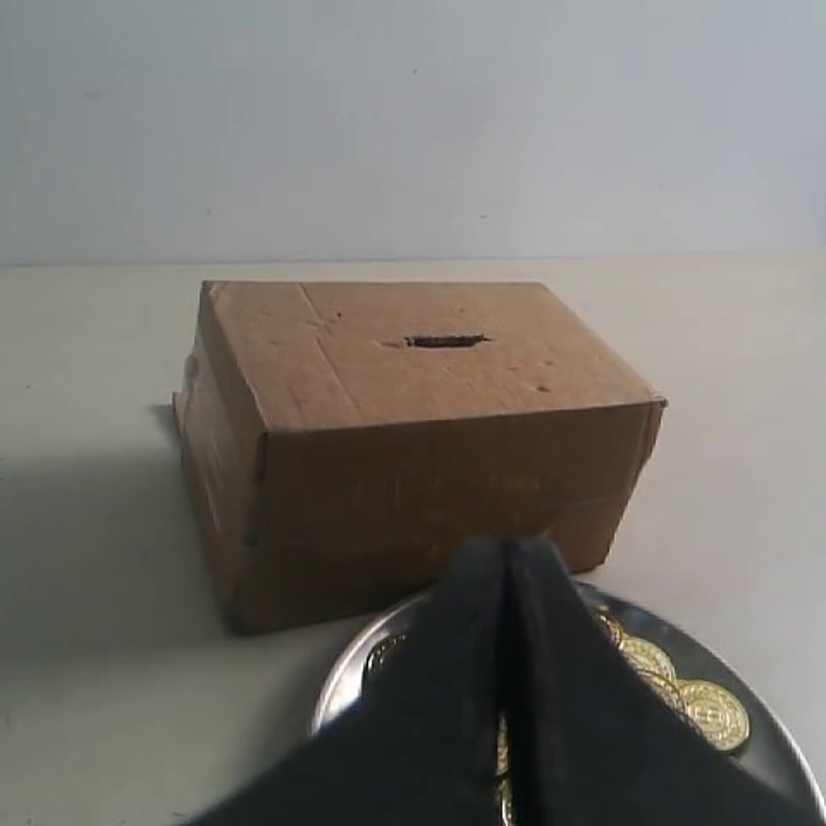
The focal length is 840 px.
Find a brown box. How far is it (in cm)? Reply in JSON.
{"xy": [367, 425], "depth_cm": 32.9}
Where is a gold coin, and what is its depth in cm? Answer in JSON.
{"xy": [716, 713], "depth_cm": 37.0}
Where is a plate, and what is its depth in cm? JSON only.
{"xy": [773, 758], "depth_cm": 35.6}
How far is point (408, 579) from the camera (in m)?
0.386
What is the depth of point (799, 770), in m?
0.350
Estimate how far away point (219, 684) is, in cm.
33.9
